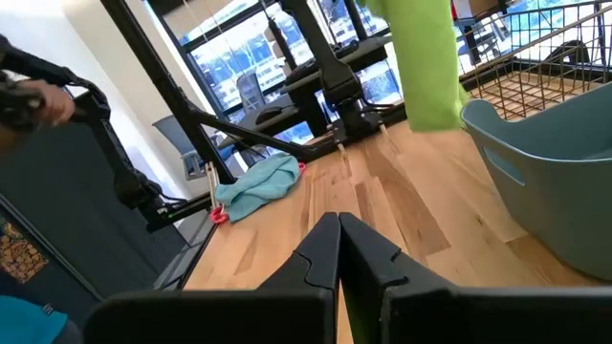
Let me know the depth of the spot at pixel (200, 92).
I'd estimate 3.65 metres.
How much distance separates the camera from the spot at pixel (143, 246)?
Around 2.58 metres.
If you measured straight from the spot at pixel (143, 246) to the spot at pixel (200, 92) with a ruler, what would you get?
Roughly 1.89 metres in a straight line.
For this image, is the spot at pixel (40, 36) less than 2 metres away from the camera? Reply YES or NO.
NO
How far is the spot at pixel (304, 144) from me, looking through this camera?
I'd estimate 0.83 metres.
